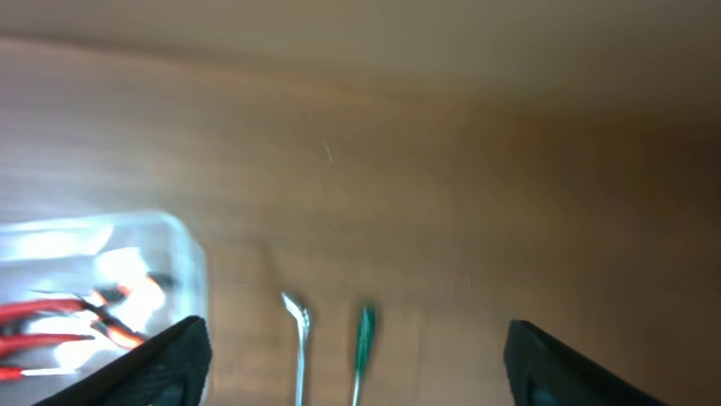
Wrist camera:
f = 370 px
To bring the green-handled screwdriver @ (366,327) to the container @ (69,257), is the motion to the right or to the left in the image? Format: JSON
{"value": "left"}
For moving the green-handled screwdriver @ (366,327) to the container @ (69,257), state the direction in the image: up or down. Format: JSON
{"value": "up"}
